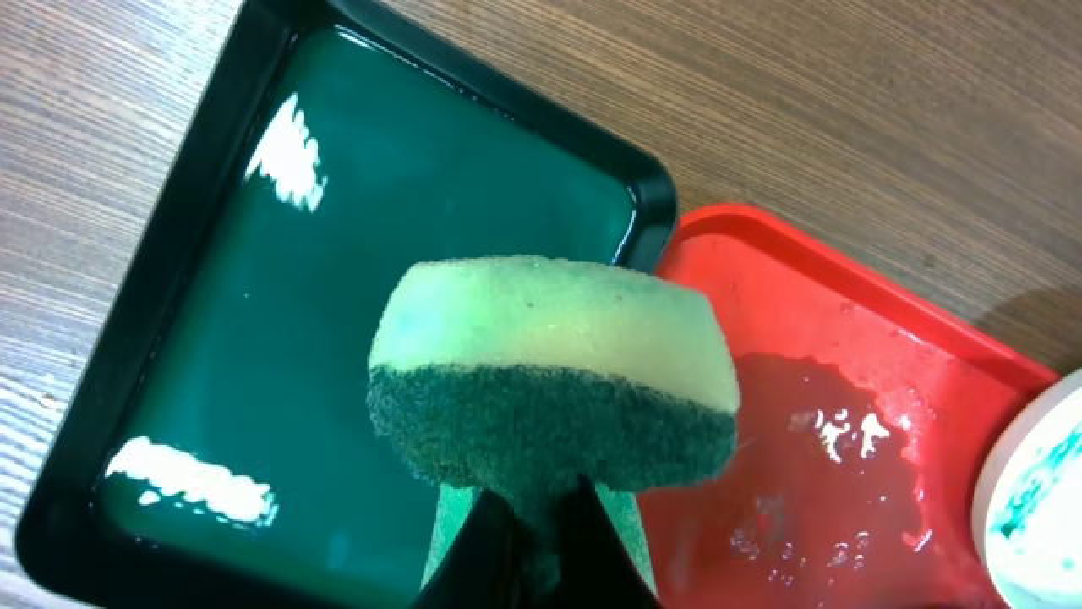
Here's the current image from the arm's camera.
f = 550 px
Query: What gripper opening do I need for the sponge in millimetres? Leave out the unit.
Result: 58
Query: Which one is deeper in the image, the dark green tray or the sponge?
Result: dark green tray
